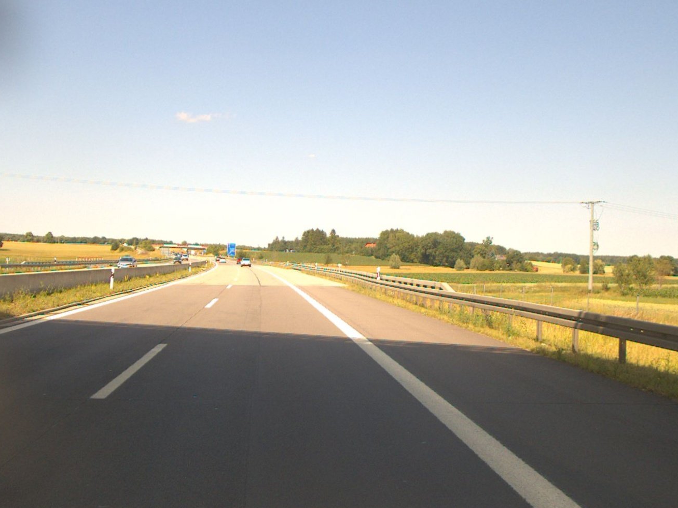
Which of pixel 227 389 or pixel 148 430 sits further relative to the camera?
pixel 227 389

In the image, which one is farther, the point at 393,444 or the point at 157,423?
the point at 157,423

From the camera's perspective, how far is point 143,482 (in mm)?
5797

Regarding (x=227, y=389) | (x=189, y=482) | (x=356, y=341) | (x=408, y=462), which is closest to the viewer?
(x=189, y=482)

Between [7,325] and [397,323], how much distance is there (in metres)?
9.34

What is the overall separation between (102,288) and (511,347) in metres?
24.8

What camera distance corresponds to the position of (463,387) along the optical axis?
10.4 m

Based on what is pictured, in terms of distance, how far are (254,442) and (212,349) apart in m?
7.42

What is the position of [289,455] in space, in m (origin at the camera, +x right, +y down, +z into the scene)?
(-0.39, 1.52, 6.59)

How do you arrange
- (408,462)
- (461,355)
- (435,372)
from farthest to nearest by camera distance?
(461,355)
(435,372)
(408,462)

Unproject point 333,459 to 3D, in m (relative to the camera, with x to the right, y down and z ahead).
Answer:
(-0.04, 1.51, 6.48)

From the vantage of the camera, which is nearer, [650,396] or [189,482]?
[189,482]

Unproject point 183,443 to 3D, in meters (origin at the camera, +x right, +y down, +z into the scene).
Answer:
(-1.32, 1.53, 7.01)

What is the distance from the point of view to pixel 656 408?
9015 mm

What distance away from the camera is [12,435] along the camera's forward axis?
23.4ft

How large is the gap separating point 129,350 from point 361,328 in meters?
6.52

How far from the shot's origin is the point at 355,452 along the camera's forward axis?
6.79 meters

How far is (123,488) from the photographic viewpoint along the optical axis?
5.52 metres

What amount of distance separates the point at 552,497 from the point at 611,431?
8.09ft

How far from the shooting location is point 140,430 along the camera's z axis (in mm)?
7454

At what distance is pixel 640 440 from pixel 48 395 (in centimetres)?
617

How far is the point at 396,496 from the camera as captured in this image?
5540mm

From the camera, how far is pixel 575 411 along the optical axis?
346 inches
